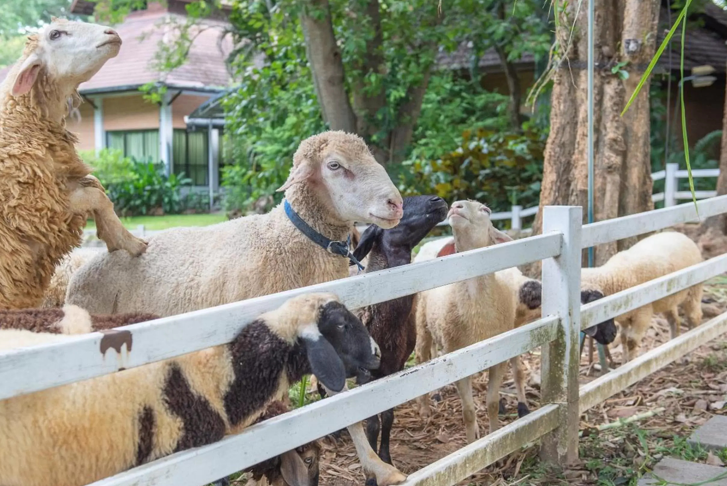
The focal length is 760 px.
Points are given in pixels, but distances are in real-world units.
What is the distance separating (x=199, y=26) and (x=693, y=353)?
1200cm

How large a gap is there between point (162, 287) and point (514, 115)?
13761 mm

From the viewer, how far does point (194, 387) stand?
8.25 feet

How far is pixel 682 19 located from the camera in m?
2.63

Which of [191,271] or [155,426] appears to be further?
[191,271]

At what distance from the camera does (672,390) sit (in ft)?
18.9

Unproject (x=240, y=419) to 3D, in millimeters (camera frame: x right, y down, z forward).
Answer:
(-425, 610, 2589)

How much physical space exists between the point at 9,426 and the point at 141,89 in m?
12.7

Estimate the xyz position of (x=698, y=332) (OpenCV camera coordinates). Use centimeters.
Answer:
(251, 67, 577)

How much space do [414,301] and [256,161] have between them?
32.9 ft

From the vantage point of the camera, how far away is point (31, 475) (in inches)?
86.1

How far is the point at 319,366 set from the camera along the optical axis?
242 centimetres

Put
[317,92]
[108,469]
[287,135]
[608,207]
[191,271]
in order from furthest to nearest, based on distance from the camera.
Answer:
1. [287,135]
2. [317,92]
3. [608,207]
4. [191,271]
5. [108,469]

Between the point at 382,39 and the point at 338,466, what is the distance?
7420 mm

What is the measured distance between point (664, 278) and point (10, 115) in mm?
4192

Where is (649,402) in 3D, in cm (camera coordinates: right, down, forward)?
(207, 116, 554)

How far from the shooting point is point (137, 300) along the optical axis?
13.3 feet

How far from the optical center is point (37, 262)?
3460 millimetres

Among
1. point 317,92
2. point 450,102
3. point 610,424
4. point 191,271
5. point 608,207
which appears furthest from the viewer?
point 450,102

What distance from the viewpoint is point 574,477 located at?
13.6ft

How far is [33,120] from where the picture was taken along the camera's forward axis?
11.6ft

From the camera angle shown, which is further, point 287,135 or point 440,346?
point 287,135

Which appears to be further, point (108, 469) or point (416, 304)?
point (416, 304)
